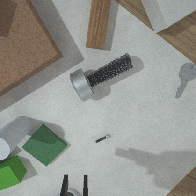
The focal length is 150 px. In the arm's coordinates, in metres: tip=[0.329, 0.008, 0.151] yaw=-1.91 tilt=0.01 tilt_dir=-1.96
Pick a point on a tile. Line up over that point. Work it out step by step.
Tile: at (44, 145)
Spot straight below the gripper: (79, 139)
Error right in the picture ≈ -0.051 m
Error up in the picture ≈ -0.005 m
Picture right, in the arm's axes = (cos(yaw), sin(yaw)) = (cos(-1.91), sin(-1.91)) = (-0.333, -0.943)
Picture up, in the arm's axes = (-sin(yaw), cos(yaw)) = (0.943, -0.333)
Move = error right · picture right + error up · picture up = -0.051 · (-0.333, -0.943) + (-0.005) · (0.943, -0.333) = (0.012, 0.050) m
New position = tip + move = (0.329, 0.008) + (0.012, 0.050) = (0.341, 0.058) m
Length of the move = √(0.012² + 0.050²) = 0.051 m
Lined up to begin with (within 0.02 m)? 0.051 ≥ 0.02, so no
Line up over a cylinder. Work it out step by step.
Cylinder: at (7, 138)
Spot straight below the gripper: (79, 139)
Error right in the picture ≈ -0.074 m
Error up in the picture ≈ 0.033 m
Picture right, in the arm's axes = (cos(yaw), sin(yaw)) = (cos(-1.91), sin(-1.91)) = (-0.333, -0.943)
Picture up, in the arm's axes = (-sin(yaw), cos(yaw)) = (0.943, -0.333)
Move = error right · picture right + error up · picture up = -0.074 · (-0.333, -0.943) + 0.033 · (0.943, -0.333) = (0.056, 0.059) m
New position = tip + move = (0.329, 0.008) + (0.056, 0.059) = (0.385, 0.067) m
Length of the move = √(0.056² + 0.059²) = 0.081 m
Lined up to begin with (within 0.02 m)? 0.081 ≥ 0.02, so no
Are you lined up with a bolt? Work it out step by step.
Bolt: at (102, 138)
Spot straight below the gripper: (79, 139)
Error right in the picture ≈ 0.033 m
Error up in the picture ≈ 0.004 m
Picture right, in the arm's axes = (cos(yaw), sin(yaw)) = (cos(-1.91), sin(-1.91)) = (-0.333, -0.943)
Picture up, in the arm's axes = (-sin(yaw), cos(yaw)) = (0.943, -0.333)
Move = error right · picture right + error up · picture up = 0.033 · (-0.333, -0.943) + 0.004 · (0.943, -0.333) = (-0.007, -0.032) m
New position = tip + move = (0.329, 0.008) + (-0.007, -0.032) = (0.322, -0.024) m
Length of the move = √((-0.007)² + (-0.032)²) = 0.033 m
Lined up (within 0.02 m)? 0.033 ≥ 0.02, so no
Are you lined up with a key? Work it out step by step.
Key: at (186, 76)
Spot straight below the gripper: (79, 139)
Error right in the picture ≈ 0.140 m
Error up in the picture ≈ 0.094 m
Picture right, in the arm's axes = (cos(yaw), sin(yaw)) = (cos(-1.91), sin(-1.91)) = (-0.333, -0.943)
Picture up, in the arm's axes = (-sin(yaw), cos(yaw)) = (0.943, -0.333)
Move = error right · picture right + error up · picture up = 0.140 · (-0.333, -0.943) + 0.094 · (0.943, -0.333) = (0.042, -0.163) m
New position = tip + move = (0.329, 0.008) + (0.042, -0.163) = (0.371, -0.155) m
Length of the move = √(0.042² + (-0.163)²) = 0.168 m
Lined up (within 0.02 m)? 0.168 ≥ 0.02, so no
